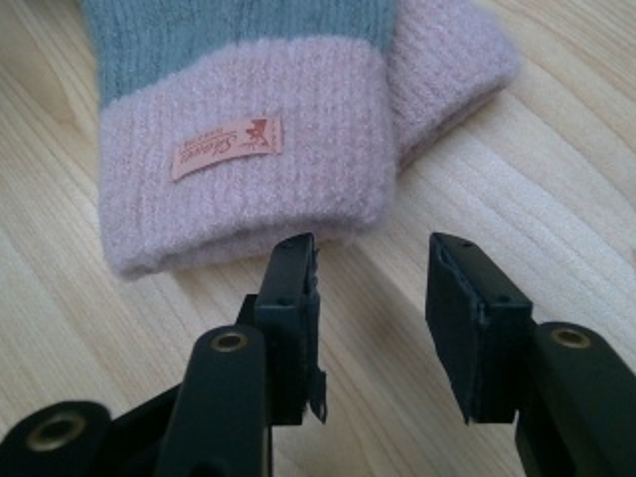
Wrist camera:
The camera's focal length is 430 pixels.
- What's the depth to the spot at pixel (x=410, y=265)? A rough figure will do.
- 0.13 m
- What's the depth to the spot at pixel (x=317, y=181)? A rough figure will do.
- 0.11 m
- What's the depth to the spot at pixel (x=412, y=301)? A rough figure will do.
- 0.13 m
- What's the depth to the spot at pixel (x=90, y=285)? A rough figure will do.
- 0.14 m
